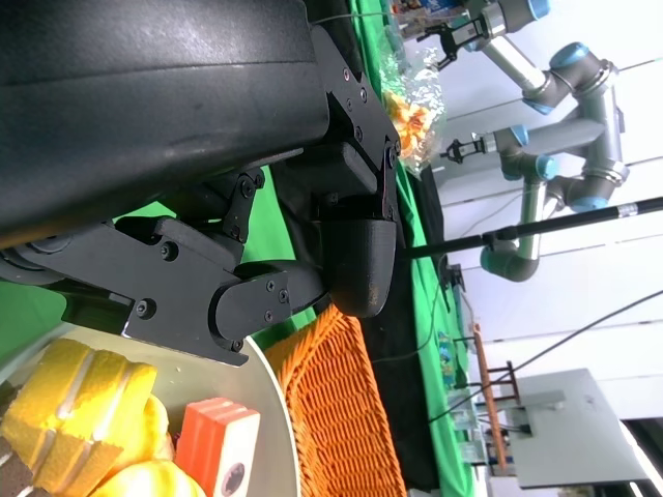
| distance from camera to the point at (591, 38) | 142 cm. |
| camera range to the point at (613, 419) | 127 cm. |
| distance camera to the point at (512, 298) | 174 cm. |
